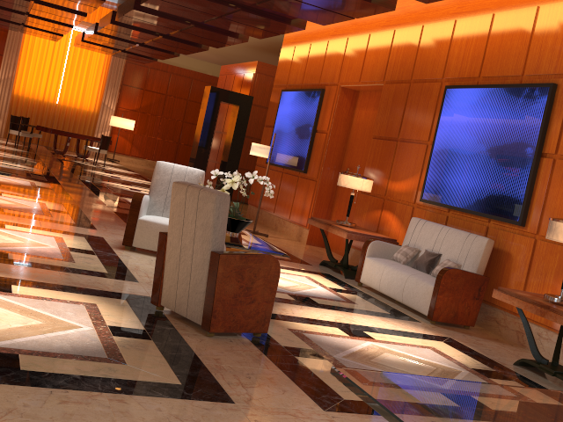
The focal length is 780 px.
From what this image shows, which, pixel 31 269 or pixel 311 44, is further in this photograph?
pixel 311 44

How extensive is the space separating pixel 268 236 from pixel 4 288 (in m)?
7.62

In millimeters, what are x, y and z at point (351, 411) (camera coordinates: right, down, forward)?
(381, 1092, 4247)

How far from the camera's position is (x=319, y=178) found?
12.7 m

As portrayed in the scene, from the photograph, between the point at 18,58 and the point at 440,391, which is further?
the point at 18,58

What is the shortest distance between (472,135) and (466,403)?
7046mm

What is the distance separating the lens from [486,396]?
210 cm

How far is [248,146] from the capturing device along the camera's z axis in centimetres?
1926

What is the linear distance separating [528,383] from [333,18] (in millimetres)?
6112

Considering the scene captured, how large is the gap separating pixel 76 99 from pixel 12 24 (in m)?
5.82

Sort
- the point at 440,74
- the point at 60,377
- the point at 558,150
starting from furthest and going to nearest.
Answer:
1. the point at 440,74
2. the point at 558,150
3. the point at 60,377

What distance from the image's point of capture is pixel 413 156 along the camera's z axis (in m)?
9.93

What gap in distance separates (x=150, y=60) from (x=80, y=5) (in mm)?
7967

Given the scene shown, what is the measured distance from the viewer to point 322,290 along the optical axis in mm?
8282

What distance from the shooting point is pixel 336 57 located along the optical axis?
42.1 feet

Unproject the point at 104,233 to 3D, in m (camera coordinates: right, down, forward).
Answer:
(-2.03, 0.25, 9.04)

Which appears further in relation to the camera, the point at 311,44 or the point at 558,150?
the point at 311,44

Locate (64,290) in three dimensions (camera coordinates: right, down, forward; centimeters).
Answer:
(-156, 57, 571)

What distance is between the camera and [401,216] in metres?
9.95

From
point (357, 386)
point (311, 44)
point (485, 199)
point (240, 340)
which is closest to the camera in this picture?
point (357, 386)

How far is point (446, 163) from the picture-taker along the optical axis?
910cm

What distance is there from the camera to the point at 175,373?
4.28m

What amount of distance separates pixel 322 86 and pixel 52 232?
6.24m
